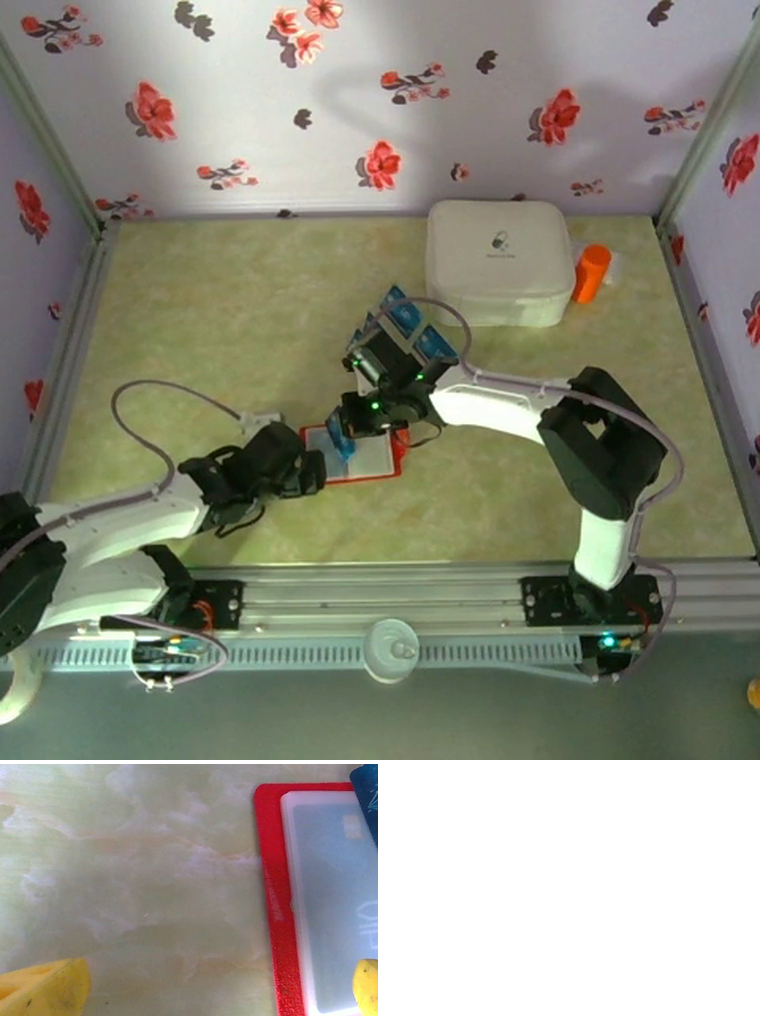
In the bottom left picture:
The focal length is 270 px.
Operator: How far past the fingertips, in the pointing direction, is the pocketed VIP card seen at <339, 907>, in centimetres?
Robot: That'd be 2.2 cm.
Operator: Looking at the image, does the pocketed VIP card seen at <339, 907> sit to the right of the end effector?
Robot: yes
